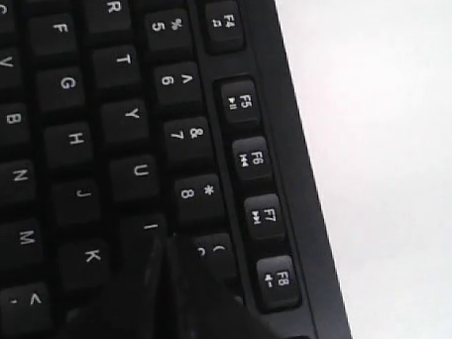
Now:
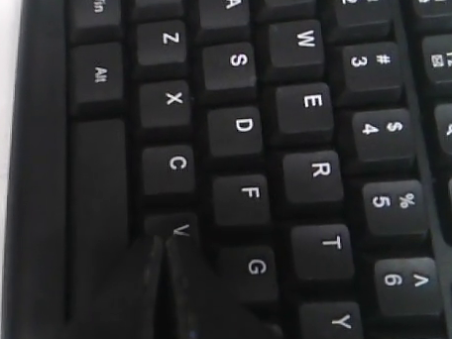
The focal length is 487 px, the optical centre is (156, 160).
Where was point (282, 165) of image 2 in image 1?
[83, 4]
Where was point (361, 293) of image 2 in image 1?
[145, 93]
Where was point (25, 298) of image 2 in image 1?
out of view
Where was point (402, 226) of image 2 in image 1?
[173, 41]
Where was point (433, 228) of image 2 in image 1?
[196, 43]
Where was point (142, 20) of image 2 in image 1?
out of view
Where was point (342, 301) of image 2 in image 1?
[132, 100]
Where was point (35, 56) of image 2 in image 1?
out of view
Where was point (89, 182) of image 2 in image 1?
out of view
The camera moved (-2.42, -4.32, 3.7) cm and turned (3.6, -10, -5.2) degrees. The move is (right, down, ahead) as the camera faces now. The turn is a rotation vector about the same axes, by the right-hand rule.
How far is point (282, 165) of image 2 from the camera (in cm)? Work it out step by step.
In image 1: (83, 4)
Lens distortion: small
Without the rotation = (83, 4) rotated by (-3.6, 10, 5.2) degrees = (182, 36)
Shift in y = 36 - 165 = -129 px
Pixels from centre = 36 - 160 = -124 px
Depth = (focal length · move down - pixels from centre · move ahead) / shift = (487 · (-4.32) - (-124) · 3.7) / (-129) = (-2103.84 - (-458.8)) / (-129) = -1645.04 / (-129) = 12.8 cm
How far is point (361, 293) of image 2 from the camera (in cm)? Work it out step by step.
In image 1: (145, 93)
Lens distortion: small
Without the rotation = (145, 93) rotated by (-3.6, 10, 5.2) degrees = (235, 127)
Shift in y = 127 - 293 = -166 px
Pixels from centre = 127 - 160 = -33 px
Depth = (focal length · move down - pixels from centre · move ahead) / shift = (487 · (-4.32) - (-33) · 3.7) / (-166) = (-2103.84 - (-122.1)) / (-166) = -1981.74 / (-166) = 11.9 cm
